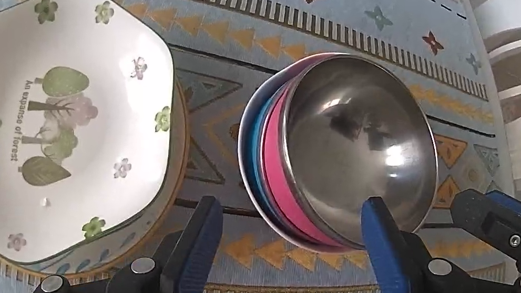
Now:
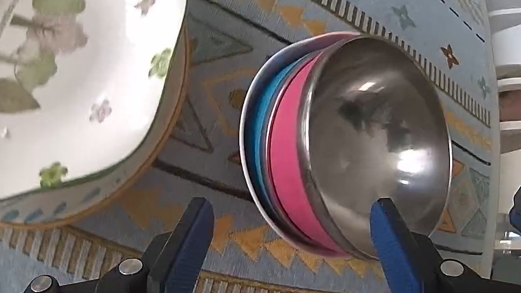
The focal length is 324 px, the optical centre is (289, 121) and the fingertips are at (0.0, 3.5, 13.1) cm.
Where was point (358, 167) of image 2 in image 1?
[352, 169]
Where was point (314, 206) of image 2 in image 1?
[307, 214]
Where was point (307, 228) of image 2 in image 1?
[313, 233]
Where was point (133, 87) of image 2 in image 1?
[145, 143]
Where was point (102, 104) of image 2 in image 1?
[122, 162]
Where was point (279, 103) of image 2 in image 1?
[266, 131]
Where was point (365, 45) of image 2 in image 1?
[331, 64]
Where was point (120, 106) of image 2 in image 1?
[137, 161]
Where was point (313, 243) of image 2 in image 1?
[325, 244]
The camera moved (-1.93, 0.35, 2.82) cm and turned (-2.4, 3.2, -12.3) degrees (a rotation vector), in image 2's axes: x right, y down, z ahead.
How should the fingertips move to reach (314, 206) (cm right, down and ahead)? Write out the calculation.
In image 1: (307, 214)
Lens distortion: small
Without the rotation = (307, 214) rotated by (2.4, -3.2, 12.3) degrees = (270, 199)
Parallax in x = 270 − 314 = -44 px
Pixels from centre = 270 − 289 = -19 px
Depth = (focal length × move right − pixels from centre × move ahead) / parallax = (324 × (-1.93) − (-19) × 2.82) / (-44) = (-625.32 − (-53.58)) / (-44) = -571.74 / (-44) = 13.0 cm
Right of the camera = (x − centre x) × depth / focal length = (314 − 289) × 13.0 / 324 = 1.0 cm
Down from the camera = (y − centre y) × depth / focal length = (206 − 121) × 13.0 / 324 = 3.4 cm
From the fingertips = (right, down, depth) − fingertips = (1.0, 3.4, 13.0) − (0.0, 3.5, 13.1) = (1.0, -0.1, -0.1) cm
Between the fingers? yes
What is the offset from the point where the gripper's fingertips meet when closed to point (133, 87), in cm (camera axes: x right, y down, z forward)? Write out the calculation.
In image 1: (145, 143)
Lens distortion: large, but it mostly cancels out here
Without the rotation = (145, 143) rotated by (2.4, -3.2, 12.3) degrees = (123, 96)
Parallax in x = 123 − 133 = -10 px
Pixels from centre = 123 − 289 = -166 px
Depth = (focal length × move right − pixels from centre × move ahead) / parallax = (324 × (-1.93) − (-166) × 2.82) / (-10) = (-625.32 − (-468.12)) / (-10) = -157.2 / (-10) = 15.7 cm
Right of the camera ≈ -8.2 cm
Down from the camera ≈ -1.8 cm
From the fingertips = (right, down, depth) − fingertips = (-8.2, -1.8, 15.7) − (0.0, 3.5, 13.1) = (-8.2, -5.3, 2.6) cm
Between the fingers? no
